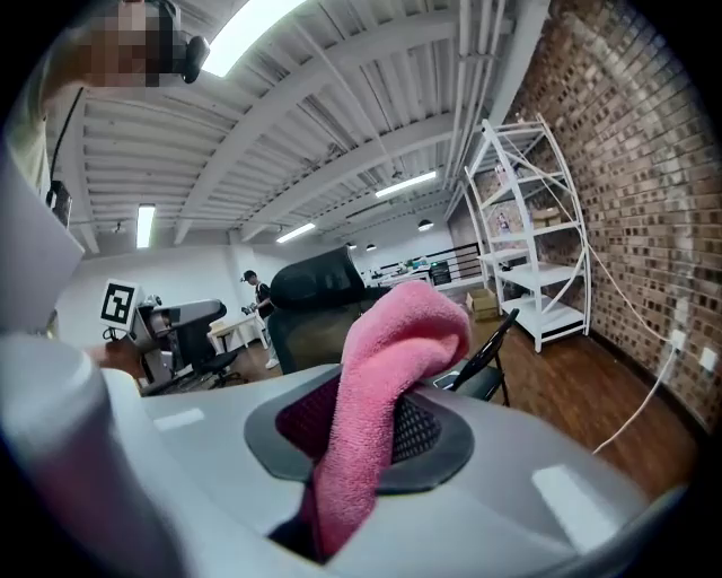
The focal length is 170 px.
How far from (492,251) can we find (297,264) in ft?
7.391

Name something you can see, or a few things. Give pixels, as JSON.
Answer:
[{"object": "pink cloth", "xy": [377, 396]}]

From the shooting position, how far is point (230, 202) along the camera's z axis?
2.541 metres

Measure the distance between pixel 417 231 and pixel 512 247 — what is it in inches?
109.37

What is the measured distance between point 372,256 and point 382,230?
33.36 inches

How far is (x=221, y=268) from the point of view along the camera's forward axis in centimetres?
333.1

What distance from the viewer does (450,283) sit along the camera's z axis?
13.134ft

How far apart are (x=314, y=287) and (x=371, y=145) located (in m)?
2.702

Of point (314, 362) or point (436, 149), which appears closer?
point (314, 362)

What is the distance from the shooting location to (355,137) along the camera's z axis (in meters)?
2.045

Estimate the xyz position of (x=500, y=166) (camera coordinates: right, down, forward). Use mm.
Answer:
(1324, -1122, 1166)

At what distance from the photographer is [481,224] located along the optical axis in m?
3.338

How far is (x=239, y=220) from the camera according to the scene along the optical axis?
3361 mm

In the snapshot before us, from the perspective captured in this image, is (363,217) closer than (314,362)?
No

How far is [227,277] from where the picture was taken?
344.6 cm

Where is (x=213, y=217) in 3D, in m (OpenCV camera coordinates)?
(-3.057, -1.365, 2.715)

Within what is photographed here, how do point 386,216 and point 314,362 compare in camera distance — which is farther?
point 386,216

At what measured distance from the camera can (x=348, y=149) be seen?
7.507 feet
